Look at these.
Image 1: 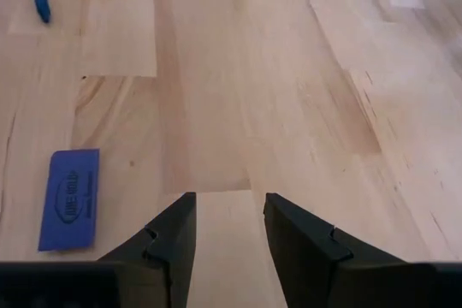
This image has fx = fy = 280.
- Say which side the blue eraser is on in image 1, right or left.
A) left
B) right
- A
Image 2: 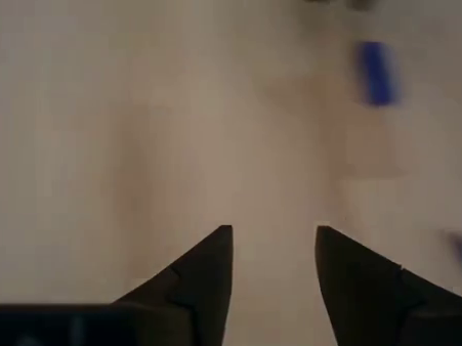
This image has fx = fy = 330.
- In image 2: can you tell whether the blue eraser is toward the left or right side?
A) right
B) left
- A
